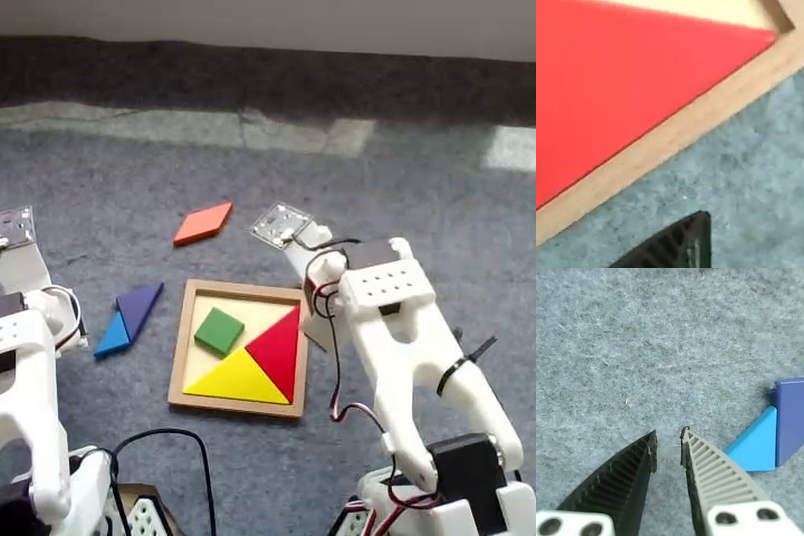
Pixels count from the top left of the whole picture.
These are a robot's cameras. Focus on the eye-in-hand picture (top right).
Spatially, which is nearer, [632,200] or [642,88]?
[642,88]

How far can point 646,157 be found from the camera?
0.142 meters

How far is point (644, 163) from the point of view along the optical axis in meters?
0.143

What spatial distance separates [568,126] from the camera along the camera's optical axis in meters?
0.141

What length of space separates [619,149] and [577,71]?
24 millimetres

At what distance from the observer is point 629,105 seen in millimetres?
137

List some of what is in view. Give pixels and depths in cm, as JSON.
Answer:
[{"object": "tray", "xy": [654, 140], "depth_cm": 14.0}]

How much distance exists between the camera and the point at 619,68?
0.133 metres

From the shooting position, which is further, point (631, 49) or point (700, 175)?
point (700, 175)

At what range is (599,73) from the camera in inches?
5.29

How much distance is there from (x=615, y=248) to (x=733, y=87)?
71 mm

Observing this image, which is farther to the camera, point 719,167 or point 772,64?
point 719,167

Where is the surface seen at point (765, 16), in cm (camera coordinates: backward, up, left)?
(-12.7, 3.2, -2.5)

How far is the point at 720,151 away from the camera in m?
0.149

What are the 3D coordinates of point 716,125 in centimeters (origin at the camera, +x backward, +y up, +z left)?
(-13.6, 0.2, -1.3)

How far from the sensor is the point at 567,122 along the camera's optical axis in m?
0.140
